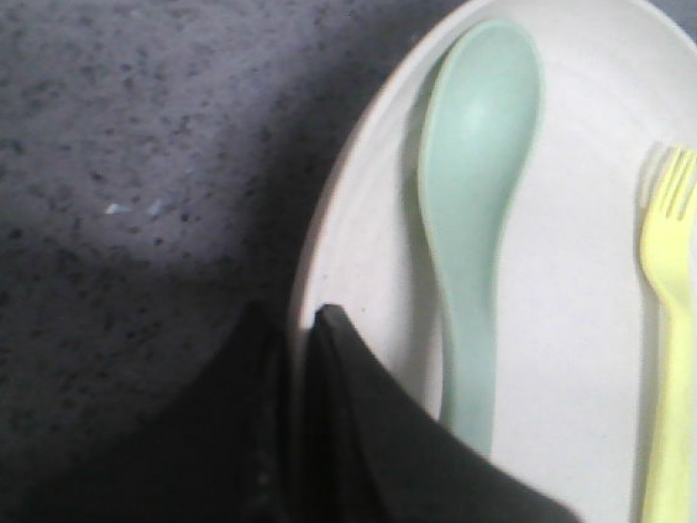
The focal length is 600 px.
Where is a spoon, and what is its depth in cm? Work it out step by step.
Position in the image: (481, 121)
Endpoints: (443, 378), (495, 19)
Size in the image = √((495 − 443)² + (378 − 19)²) = 363 px
Physical size ≈ 9.8 cm
Depth = focal length × physical size / size in the image = 600 × 9.8 / 363 = 16.2 cm
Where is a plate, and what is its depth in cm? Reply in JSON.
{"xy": [577, 319], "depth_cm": 19.9}
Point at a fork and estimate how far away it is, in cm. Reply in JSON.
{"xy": [667, 224], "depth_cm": 22.3}
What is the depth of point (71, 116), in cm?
12.7
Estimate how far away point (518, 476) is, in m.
0.179
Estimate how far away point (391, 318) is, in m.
0.156
